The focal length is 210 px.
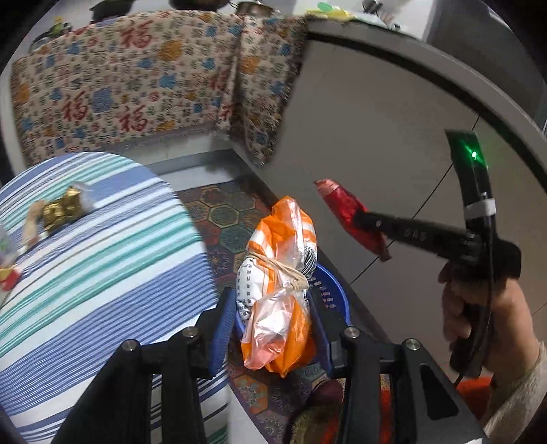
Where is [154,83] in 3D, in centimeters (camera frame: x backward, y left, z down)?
(-52.6, 42.6, -55.7)

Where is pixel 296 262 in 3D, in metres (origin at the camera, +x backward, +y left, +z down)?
(-0.127, -0.016, 0.017)

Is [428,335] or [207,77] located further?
[207,77]

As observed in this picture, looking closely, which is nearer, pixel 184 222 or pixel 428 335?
pixel 184 222

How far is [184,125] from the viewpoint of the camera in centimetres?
75.3

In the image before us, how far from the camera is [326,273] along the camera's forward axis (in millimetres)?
484

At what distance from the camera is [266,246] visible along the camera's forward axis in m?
0.133

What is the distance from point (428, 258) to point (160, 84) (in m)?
1.001

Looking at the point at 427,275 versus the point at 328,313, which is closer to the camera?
the point at 328,313

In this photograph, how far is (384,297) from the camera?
0.515 m

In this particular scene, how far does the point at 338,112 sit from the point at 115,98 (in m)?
0.758

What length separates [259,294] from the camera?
0.370 feet

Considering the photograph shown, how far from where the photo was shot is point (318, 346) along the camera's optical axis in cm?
8.3

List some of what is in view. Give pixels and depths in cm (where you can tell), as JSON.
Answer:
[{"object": "blue plastic basket", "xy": [330, 290]}, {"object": "orange-and-white plastic bag", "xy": [276, 273], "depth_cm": 12.2}, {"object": "red wrapper", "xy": [346, 208]}, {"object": "striped table", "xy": [103, 273], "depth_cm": 15.2}]

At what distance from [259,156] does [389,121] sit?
1.705 feet

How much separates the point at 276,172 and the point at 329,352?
78.0cm

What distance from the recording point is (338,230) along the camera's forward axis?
0.610 meters

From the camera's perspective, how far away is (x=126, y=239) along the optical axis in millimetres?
185
